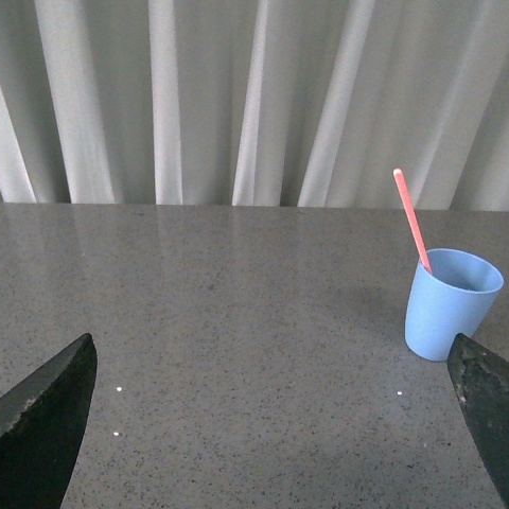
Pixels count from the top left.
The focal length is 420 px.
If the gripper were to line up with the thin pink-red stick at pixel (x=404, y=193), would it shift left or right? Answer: right
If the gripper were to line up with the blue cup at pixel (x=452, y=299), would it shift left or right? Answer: right
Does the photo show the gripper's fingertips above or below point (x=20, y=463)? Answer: above
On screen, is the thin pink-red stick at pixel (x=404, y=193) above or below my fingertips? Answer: above
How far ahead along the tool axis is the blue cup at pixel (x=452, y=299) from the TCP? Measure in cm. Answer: roughly 24 centimeters
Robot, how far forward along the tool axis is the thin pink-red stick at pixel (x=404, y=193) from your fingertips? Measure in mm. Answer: roughly 262 millimeters
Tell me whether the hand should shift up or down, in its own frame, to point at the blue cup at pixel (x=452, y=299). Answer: down
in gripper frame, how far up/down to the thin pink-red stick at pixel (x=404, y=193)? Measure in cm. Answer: 6 centimeters down
